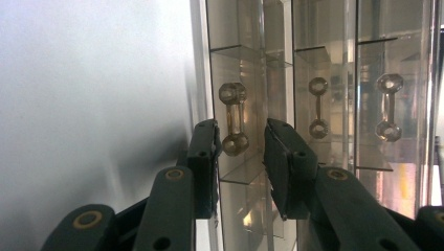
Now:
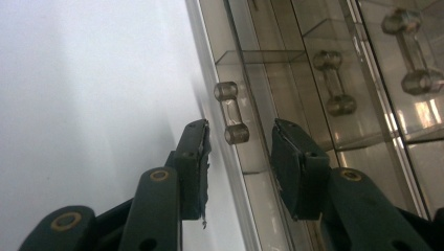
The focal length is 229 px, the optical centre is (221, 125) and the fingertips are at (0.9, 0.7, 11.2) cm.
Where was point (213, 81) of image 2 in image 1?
[202, 70]
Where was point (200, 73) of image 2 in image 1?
[192, 58]
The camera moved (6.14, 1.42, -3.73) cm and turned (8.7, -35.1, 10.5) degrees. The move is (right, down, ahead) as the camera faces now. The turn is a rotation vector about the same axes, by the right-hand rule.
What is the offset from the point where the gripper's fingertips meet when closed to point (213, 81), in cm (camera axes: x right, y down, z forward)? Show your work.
In image 1: (202, 70)
Lens distortion: small
Without the rotation = (202, 70) rotated by (-8.7, 35.1, -10.5) degrees = (345, 92)
Shift in x = 345 − 213 = 132 px
Pixels from centre = 345 − 221 = 124 px
Depth = (focal length × move right − pixels from centre × move ahead) ÷ shift = (229 × 6.14 − 124 × (-3.73)) ÷ 132 = (1406.06 − (-462.52)) ÷ 132 = 1868.58 ÷ 132 = 14.2 cm
Right of the camera = (x − centre x) × depth ÷ focal length = (213 − 221) × 14.2 ÷ 229 = -0.5 cm
Down from the camera = (y − centre y) × depth ÷ focal length = (81 − 125) × 14.2 ÷ 229 = -2.7 cm
Offset = (right, down, depth) − fingertips = (-0.5, -2.7, 14.2) − (0.9, 0.7, 11.2) = (-1.4, -3.4, 3.0) cm
Would closing now pinch that exact spot? no
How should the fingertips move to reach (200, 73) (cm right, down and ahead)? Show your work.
In image 1: (192, 58)
Lens distortion: small
Without the rotation = (192, 58) rotated by (-8.7, 35.1, -10.5) degrees = (330, 83)
Shift in x = 330 − 200 = 130 px
Pixels from centre = 330 − 221 = 109 px
Depth = (focal length × move right − pixels from centre × move ahead) ÷ shift = (229 × 6.14 − 109 × (-3.73)) ÷ 130 = (1406.06 − (-406.57)) ÷ 130 = 1812.63 ÷ 130 = 13.9 cm
Right of the camera = (x − centre x) × depth ÷ focal length = (200 − 221) × 13.9 ÷ 229 = -1.3 cm
Down from the camera = (y − centre y) × depth ÷ focal length = (73 − 125) × 13.9 ÷ 229 = -3.2 cm
Offset = (right, down, depth) − fingertips = (-1.3, -3.2, 13.9) − (0.9, 0.7, 11.2) = (-2.2, -3.9, 2.7) cm
Would closing now pinch that exact spot? no
